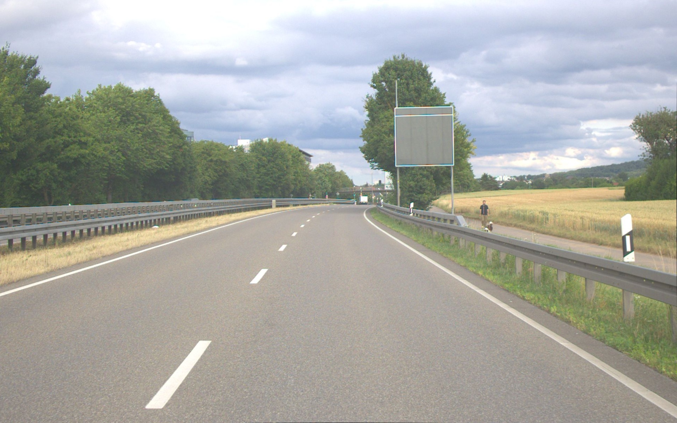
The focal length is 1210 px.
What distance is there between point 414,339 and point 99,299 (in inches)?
234

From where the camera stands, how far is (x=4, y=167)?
70878 millimetres

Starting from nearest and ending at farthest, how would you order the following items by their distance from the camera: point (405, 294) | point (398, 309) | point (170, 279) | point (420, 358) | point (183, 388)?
1. point (183, 388)
2. point (420, 358)
3. point (398, 309)
4. point (405, 294)
5. point (170, 279)

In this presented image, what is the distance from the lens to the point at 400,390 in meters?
9.15

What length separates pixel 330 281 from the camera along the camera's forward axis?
20173 mm

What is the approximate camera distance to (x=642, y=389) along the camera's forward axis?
934 cm

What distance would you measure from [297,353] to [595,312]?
5067 mm

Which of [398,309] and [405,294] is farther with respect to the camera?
[405,294]

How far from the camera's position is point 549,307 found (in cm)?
1586

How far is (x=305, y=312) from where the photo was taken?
49.7 ft

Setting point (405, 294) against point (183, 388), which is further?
point (405, 294)

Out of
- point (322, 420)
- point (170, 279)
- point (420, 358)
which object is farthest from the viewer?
point (170, 279)

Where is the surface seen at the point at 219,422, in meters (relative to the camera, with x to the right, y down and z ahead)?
(-0.76, 1.40, 7.88)

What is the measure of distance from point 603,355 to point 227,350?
11.6ft

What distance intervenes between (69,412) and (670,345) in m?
6.28

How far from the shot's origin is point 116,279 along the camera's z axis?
2038cm

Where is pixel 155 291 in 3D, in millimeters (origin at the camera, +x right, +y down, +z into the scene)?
(-2740, 1269, 18295)

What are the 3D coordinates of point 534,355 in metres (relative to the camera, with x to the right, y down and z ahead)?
(1.86, 1.38, 11.33)

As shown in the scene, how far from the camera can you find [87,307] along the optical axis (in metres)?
15.6

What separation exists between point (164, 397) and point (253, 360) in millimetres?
2198

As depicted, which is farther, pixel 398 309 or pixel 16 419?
pixel 398 309

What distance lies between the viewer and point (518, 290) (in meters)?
18.8

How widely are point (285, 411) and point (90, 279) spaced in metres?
12.5
